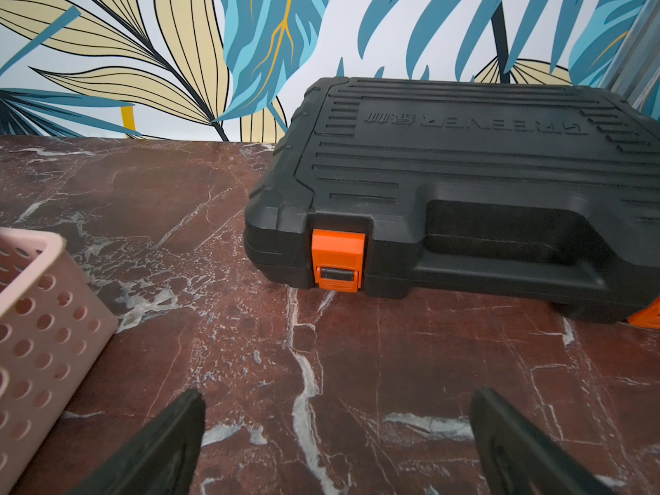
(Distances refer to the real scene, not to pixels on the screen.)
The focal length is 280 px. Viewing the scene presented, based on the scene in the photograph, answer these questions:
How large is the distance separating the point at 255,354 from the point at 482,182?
0.204 metres

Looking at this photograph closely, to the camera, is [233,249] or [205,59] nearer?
[233,249]

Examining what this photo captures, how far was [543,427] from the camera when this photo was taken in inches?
6.64

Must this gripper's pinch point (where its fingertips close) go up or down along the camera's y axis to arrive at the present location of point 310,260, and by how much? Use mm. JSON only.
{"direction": "up", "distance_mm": 40}

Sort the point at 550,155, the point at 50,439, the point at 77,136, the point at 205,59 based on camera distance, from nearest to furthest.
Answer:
the point at 50,439
the point at 550,155
the point at 205,59
the point at 77,136

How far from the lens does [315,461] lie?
16.3cm

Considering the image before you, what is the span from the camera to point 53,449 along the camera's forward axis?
0.168 metres

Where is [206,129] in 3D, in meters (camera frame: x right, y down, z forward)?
(-0.196, -0.175, 0.444)

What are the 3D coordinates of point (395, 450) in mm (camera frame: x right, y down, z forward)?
(39, 111, 164)

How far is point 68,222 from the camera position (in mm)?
306

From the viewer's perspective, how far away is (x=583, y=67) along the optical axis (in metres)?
0.337

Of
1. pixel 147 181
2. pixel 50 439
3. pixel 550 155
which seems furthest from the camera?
pixel 147 181

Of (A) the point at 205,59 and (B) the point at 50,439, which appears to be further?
(A) the point at 205,59

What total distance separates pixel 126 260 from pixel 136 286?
37mm

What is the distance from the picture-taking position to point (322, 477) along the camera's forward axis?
0.158m

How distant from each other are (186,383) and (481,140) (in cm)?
29.5

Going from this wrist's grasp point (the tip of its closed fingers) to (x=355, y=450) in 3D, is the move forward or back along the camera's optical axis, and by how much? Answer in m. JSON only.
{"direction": "forward", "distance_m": 0.070}

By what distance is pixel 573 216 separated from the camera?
0.184 metres

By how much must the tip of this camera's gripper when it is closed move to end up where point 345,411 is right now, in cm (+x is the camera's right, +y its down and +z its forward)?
(0.7, 4.8, 8.3)

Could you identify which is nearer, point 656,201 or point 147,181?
point 656,201

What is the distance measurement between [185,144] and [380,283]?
1.200ft

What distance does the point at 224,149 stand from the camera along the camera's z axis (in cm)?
40.0

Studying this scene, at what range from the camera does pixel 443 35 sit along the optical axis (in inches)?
13.14

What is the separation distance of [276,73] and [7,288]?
1.156ft

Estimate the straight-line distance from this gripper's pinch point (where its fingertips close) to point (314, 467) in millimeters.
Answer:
95

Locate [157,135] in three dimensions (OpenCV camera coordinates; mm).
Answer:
(-281, -171, 459)

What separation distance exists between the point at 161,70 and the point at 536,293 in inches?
19.83
